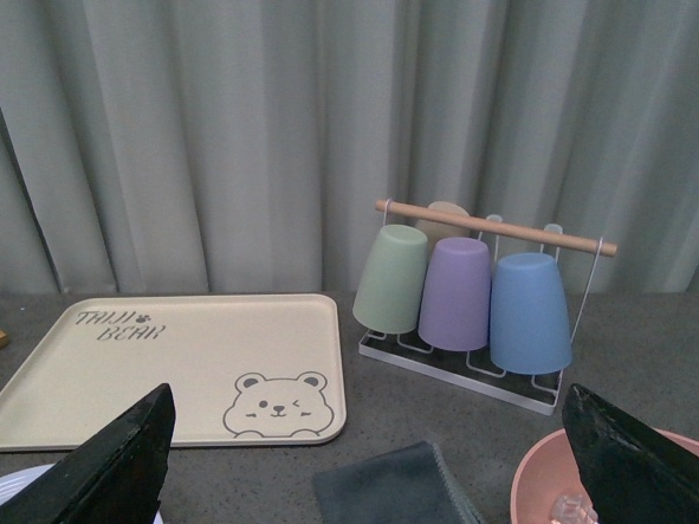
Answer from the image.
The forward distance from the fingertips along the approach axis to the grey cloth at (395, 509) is 17.3 centimeters.
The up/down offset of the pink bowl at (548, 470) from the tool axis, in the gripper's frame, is 21.9 centimeters down.
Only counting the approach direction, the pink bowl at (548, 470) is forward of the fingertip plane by 15.8 centimeters.
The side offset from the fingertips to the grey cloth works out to 5.4 centimeters to the right.
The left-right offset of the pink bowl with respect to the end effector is 16.0 centimeters to the right.
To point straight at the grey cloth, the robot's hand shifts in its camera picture down.
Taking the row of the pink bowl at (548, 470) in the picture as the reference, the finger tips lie above it.
